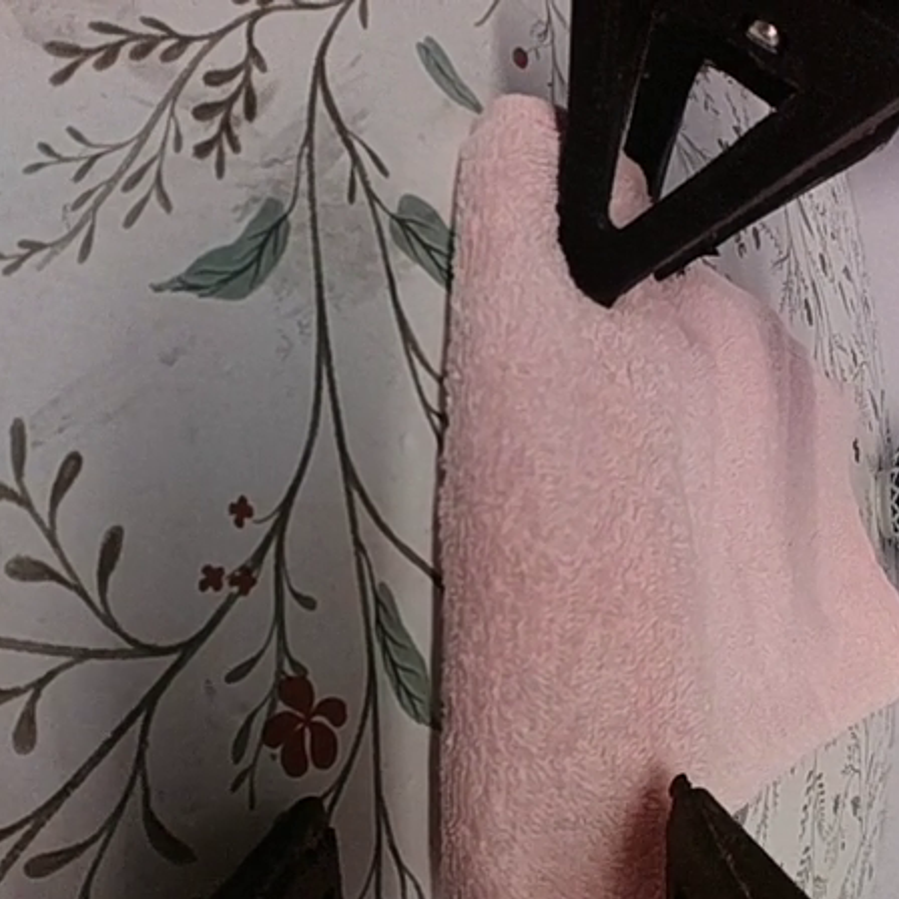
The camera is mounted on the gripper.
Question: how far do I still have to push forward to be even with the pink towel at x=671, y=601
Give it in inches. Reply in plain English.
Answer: About 1.9 in, forward only.

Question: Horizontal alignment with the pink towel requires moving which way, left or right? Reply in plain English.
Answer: Pretty sure it's right.

